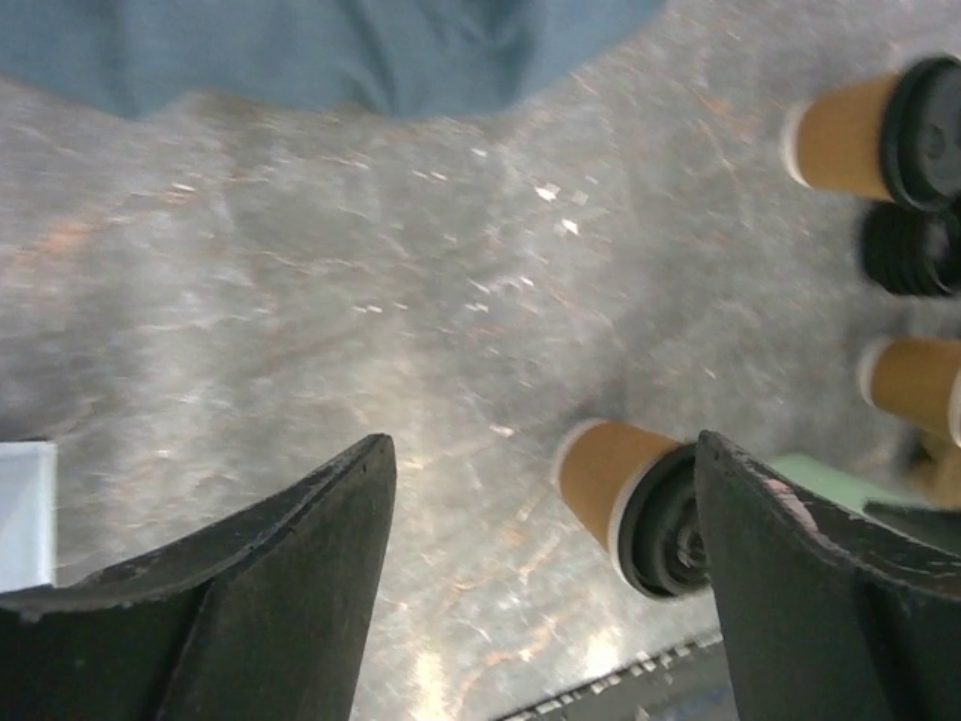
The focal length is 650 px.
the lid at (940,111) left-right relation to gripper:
Right
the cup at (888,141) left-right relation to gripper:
Right
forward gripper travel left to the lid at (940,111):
26.2 cm
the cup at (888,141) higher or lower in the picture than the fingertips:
Higher
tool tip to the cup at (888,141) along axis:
25.0 cm
